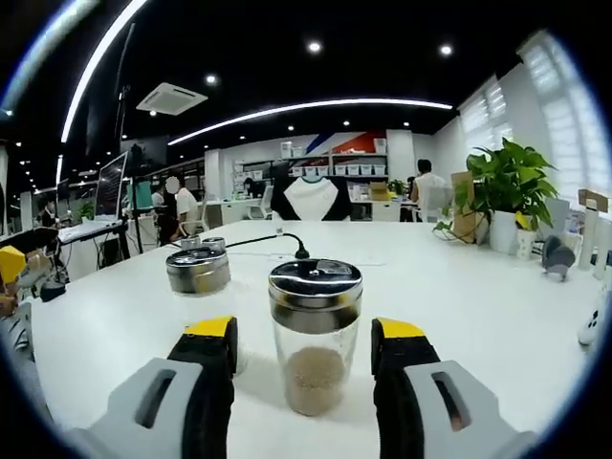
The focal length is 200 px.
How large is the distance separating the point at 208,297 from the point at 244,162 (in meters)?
5.85

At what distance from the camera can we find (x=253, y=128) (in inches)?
191.84

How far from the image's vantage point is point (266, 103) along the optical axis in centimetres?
358.2

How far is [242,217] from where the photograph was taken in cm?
345.7

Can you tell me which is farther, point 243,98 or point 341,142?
point 341,142

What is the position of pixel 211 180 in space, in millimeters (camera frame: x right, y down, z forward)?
(-2690, -1411, 5295)

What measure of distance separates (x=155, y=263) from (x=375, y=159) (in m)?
4.98

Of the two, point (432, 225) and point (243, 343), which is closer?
point (243, 343)

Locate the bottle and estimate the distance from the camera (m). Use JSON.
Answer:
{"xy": [314, 336], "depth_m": 0.093}

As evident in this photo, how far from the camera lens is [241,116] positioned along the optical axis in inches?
136.90

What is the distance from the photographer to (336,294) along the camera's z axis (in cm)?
8.9

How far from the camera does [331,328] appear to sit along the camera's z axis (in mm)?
92

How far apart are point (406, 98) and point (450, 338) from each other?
431.3 centimetres

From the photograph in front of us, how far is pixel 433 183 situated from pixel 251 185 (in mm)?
3499

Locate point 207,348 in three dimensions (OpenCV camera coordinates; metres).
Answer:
(-0.040, 0.049, 0.065)

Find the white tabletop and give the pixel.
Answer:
[478, 306]

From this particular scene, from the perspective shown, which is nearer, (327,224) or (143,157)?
(327,224)

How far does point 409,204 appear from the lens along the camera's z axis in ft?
8.20

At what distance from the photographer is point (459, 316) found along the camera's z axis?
203 millimetres
